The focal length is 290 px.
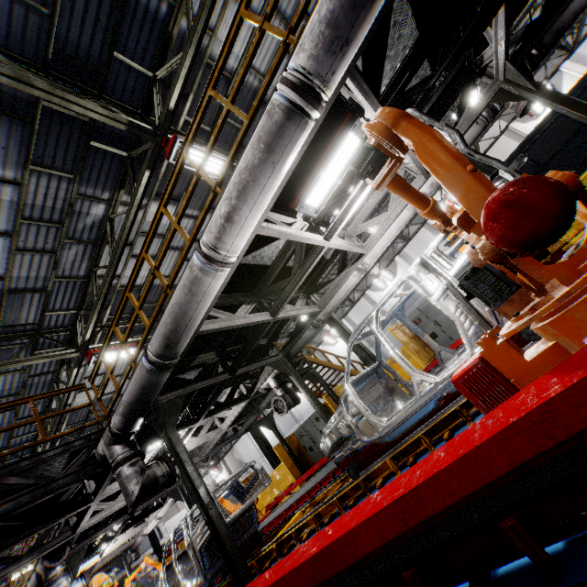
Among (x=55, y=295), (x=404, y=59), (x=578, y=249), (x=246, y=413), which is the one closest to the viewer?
(x=578, y=249)

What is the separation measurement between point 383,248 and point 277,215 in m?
3.34

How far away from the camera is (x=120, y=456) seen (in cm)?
530

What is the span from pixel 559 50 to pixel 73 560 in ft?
118

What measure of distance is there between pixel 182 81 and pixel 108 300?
7730mm

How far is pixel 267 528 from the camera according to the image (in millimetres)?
10180

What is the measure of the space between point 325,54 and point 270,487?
1611 centimetres

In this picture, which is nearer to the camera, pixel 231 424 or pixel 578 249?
pixel 578 249

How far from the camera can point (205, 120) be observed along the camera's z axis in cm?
834

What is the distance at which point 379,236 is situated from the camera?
6891mm

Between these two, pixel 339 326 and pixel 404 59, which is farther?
pixel 339 326

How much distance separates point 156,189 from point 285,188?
568 cm

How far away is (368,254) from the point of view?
23.7 ft

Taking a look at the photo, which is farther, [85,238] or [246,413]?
[246,413]

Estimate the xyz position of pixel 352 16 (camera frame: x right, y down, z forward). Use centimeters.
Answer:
(50, -237, 250)

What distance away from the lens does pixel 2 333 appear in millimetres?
8883

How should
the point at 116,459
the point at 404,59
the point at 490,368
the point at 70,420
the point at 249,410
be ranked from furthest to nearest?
the point at 70,420 > the point at 249,410 > the point at 116,459 > the point at 404,59 > the point at 490,368

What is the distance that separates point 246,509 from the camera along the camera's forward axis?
717 centimetres

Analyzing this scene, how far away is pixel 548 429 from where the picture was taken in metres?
0.96

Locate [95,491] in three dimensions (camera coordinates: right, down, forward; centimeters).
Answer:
(-473, 473, 703)

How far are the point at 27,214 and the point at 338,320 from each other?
10.6 meters

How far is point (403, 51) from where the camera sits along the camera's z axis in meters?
4.43

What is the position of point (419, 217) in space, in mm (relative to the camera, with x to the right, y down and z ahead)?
(10695, -6417, 24891)
